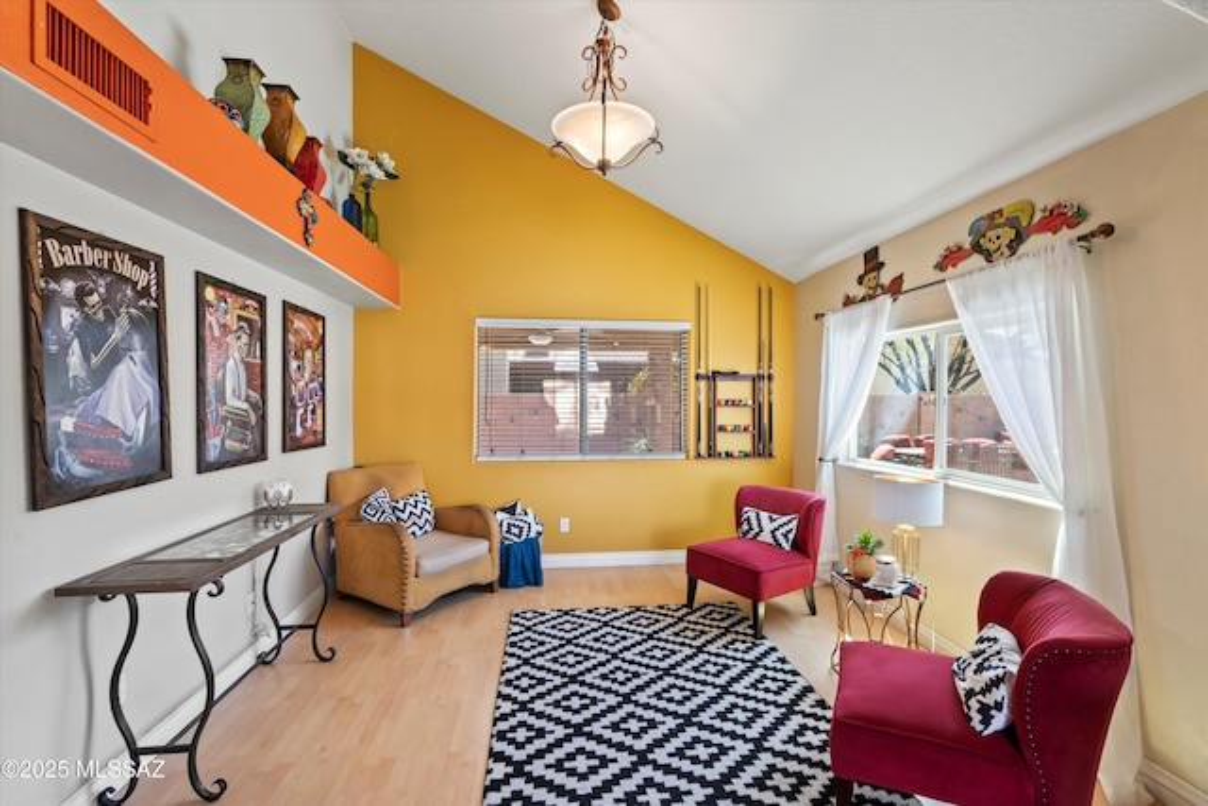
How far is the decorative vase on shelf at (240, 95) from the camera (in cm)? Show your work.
Edges: (250, 59), (251, 138)
True size: about 34.4 cm
Size in pixels = sqrt((251 - 250)^2 + (138 - 59)^2) = 79 px
Focal length: about 520 px
Distance = focal length * true size / size in pixels = 520 * 34.4 / 79 = 226.4 cm
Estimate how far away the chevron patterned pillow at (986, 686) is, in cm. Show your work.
Edges: (994, 623), (978, 733)
True size: about 34.7 cm
Size in pixels = sqrt((994 - 978)^2 + (733 - 623)^2) = 111 px
Distance = focal length * true size / size in pixels = 520 * 34.7 / 111 = 162.6 cm
